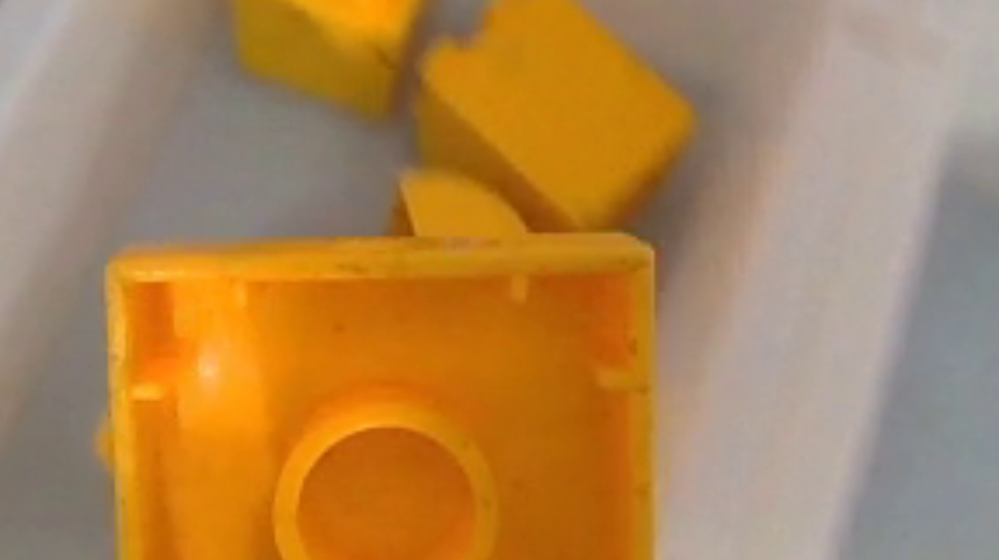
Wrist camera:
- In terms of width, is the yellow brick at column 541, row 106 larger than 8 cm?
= no
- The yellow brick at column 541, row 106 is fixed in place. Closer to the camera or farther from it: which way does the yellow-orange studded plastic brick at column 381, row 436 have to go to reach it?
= farther
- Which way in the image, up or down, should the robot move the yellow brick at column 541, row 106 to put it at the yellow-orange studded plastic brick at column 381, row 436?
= down
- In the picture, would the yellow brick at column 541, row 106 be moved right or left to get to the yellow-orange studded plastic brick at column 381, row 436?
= left
